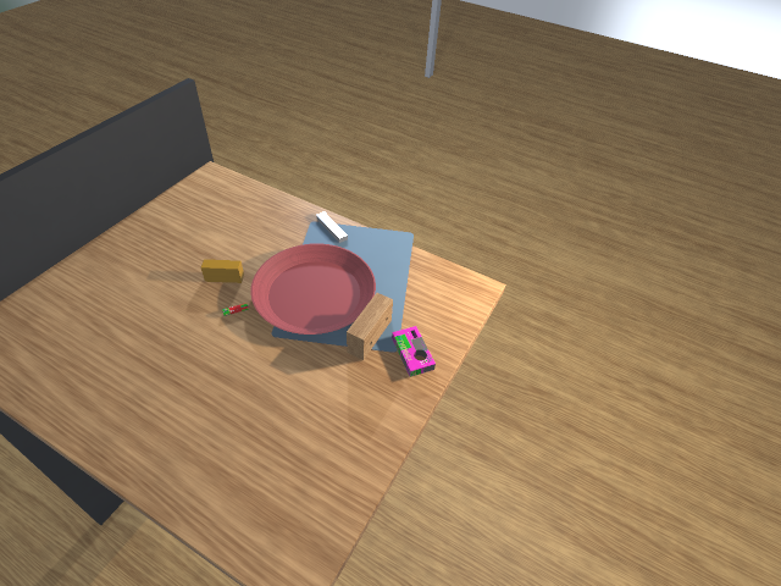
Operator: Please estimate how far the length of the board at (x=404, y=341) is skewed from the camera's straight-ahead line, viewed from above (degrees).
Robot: 24
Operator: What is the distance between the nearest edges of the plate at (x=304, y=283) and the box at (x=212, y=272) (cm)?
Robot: 3
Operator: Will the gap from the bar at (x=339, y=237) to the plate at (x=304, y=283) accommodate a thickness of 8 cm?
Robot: no
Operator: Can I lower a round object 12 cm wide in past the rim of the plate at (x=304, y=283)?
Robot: yes
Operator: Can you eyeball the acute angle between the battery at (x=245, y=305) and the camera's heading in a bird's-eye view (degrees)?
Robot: 64
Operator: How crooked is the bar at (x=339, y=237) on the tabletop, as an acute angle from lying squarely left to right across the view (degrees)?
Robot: 54
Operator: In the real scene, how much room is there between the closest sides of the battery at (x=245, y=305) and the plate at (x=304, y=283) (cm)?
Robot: 2
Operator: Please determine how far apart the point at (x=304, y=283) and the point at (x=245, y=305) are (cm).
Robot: 13
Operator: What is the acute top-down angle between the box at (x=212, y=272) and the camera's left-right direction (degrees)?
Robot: 1
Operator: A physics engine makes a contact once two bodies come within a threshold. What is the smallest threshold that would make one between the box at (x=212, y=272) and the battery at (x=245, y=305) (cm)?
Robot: 7
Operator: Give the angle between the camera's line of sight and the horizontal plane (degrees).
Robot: 48
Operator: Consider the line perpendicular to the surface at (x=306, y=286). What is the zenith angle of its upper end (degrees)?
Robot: 0
